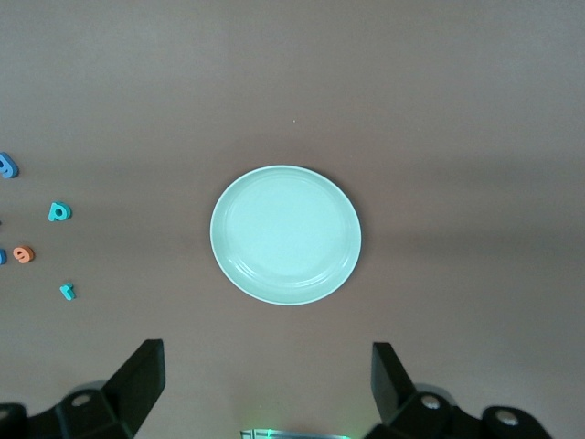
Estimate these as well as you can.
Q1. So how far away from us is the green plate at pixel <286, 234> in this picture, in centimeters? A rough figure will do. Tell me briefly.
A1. From the viewpoint of this photo, the green plate at pixel <286, 234> is 48 centimeters away.

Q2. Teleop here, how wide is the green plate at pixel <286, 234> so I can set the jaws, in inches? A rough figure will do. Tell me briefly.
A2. The true width of the green plate at pixel <286, 234> is 8 inches.

